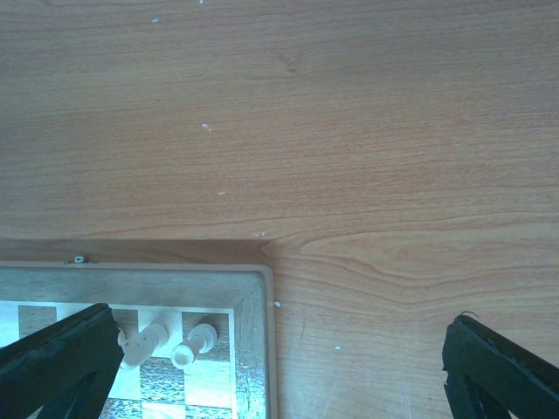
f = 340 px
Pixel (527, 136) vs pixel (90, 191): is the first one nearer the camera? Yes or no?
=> yes
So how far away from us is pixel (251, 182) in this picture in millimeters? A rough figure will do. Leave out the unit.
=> 228
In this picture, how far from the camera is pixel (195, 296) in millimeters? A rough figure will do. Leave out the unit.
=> 212
